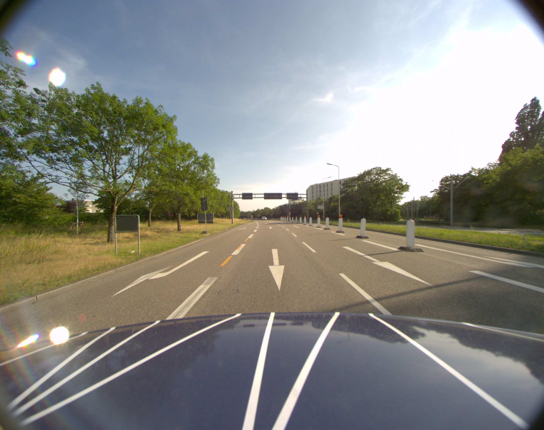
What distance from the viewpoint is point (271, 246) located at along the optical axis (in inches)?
409

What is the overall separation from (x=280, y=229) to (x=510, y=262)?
59.5 ft

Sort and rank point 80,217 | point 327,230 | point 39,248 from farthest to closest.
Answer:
point 80,217, point 327,230, point 39,248

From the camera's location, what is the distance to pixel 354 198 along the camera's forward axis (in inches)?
1749

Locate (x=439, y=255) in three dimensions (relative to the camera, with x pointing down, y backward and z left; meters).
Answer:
(1.43, -7.11, -6.21)

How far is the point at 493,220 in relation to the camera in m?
29.0

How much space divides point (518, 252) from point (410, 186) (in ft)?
123

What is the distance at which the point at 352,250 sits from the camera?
867 centimetres

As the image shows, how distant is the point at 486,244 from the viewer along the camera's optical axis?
25.8ft

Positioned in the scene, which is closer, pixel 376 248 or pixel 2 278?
pixel 2 278

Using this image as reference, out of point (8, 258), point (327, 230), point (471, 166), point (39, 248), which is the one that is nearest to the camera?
point (8, 258)

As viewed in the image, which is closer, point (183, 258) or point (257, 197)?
point (183, 258)

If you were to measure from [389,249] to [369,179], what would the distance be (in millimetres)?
44621

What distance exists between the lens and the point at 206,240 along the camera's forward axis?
14.8 meters

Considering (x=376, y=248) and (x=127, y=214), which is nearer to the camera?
(x=376, y=248)

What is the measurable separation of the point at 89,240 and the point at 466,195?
5255 cm

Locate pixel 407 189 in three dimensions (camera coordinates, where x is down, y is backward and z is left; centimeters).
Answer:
(-639, -4395, -3086)

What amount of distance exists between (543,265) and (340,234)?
10182 mm

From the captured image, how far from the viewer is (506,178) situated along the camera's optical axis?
33498mm

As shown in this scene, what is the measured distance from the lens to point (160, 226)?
2740cm

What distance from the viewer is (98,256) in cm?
871

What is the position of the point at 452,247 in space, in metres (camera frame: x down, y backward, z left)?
(1.35, -8.48, -7.94)

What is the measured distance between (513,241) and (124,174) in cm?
2144
